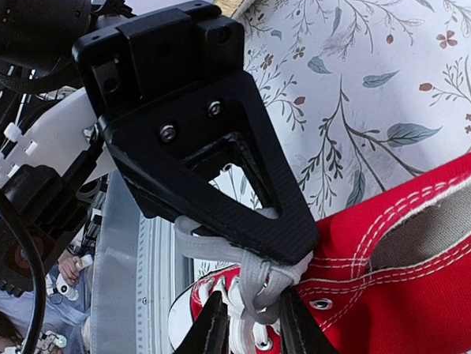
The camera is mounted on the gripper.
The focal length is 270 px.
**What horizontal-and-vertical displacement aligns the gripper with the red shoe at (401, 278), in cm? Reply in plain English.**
In the wrist camera view, aligning the jaws with the red shoe at (401, 278) takes a move of 4.9 cm to the right and 2.2 cm up.

